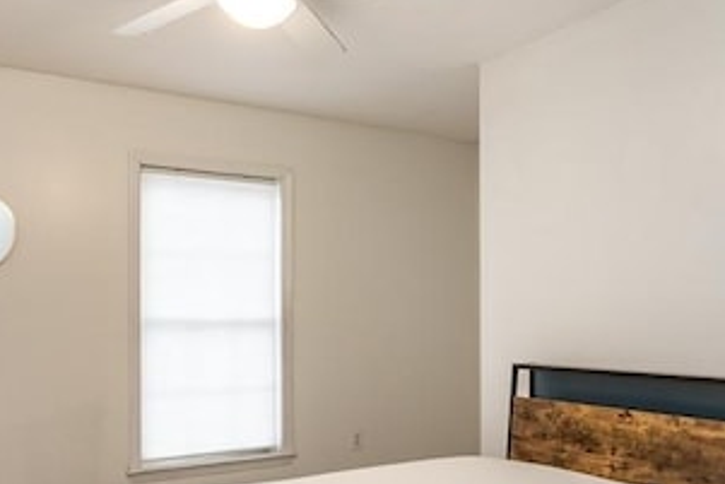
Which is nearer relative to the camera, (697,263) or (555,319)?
(697,263)

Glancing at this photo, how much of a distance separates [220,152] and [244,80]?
1.84ft

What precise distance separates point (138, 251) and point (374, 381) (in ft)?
5.90

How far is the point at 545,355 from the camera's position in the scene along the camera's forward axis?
3271mm

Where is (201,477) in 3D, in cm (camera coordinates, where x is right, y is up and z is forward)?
(-96, -141, 424)

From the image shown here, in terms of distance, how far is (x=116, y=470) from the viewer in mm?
4014

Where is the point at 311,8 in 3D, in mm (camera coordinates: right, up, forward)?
(-191, 884, 2907)

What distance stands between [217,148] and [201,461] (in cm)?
189

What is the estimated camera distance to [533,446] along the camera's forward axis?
2.96 metres

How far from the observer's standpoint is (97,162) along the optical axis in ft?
13.7

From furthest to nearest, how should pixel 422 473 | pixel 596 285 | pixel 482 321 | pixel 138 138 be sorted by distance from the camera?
pixel 138 138 > pixel 482 321 > pixel 596 285 > pixel 422 473

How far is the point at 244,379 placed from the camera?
4512mm

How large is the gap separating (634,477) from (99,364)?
288 cm

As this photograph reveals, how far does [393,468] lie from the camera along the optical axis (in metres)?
2.57

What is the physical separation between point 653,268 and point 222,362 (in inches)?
104

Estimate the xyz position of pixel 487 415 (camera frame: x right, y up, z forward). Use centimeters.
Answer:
(62, -87, 354)

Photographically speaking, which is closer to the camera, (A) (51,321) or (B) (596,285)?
(B) (596,285)

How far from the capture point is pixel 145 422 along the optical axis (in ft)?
13.7

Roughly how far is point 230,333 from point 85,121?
146 cm

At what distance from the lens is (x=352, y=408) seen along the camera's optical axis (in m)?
4.84

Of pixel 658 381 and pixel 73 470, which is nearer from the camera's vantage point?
pixel 658 381

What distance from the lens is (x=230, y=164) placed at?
4.53m

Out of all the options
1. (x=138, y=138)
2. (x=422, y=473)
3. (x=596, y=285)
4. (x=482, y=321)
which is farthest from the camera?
(x=138, y=138)
